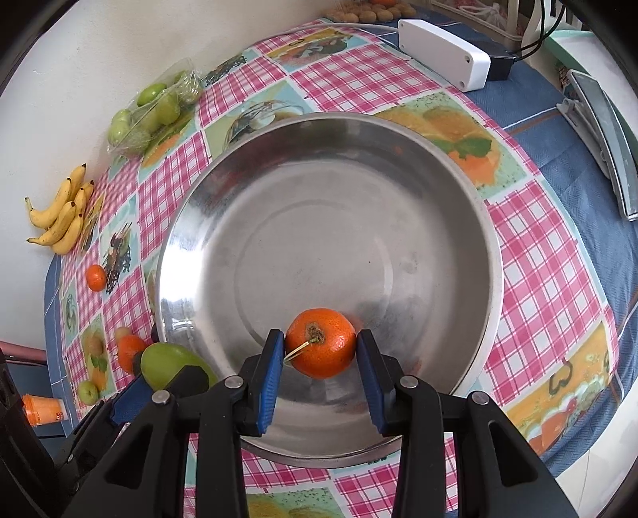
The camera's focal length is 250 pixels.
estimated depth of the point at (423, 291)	143 millimeters
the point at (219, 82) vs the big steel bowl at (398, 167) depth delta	123 millimeters
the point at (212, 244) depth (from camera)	193 millimeters
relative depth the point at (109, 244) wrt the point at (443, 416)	197 millimeters
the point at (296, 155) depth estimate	178 millimeters
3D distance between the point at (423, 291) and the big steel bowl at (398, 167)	85 millimeters
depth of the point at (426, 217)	146 millimeters
